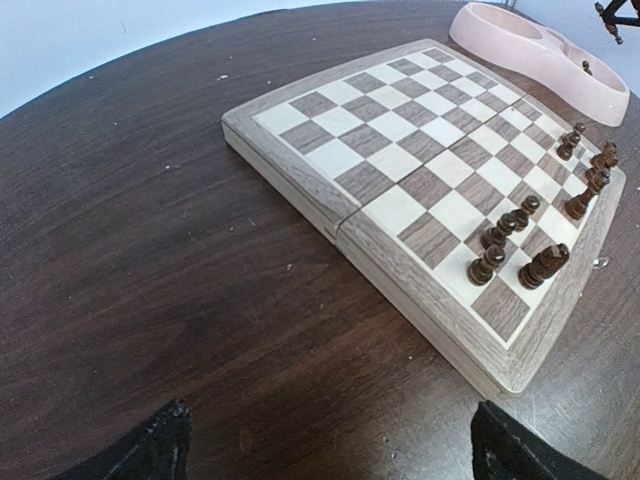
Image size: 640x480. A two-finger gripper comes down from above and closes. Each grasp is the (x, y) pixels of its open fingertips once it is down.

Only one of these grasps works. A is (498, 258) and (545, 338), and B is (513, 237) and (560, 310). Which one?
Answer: B

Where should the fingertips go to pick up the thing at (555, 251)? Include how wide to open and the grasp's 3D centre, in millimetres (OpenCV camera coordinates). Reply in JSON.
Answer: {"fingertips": [[534, 251], [537, 297]], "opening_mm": 32, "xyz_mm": [126, 14, 178]}

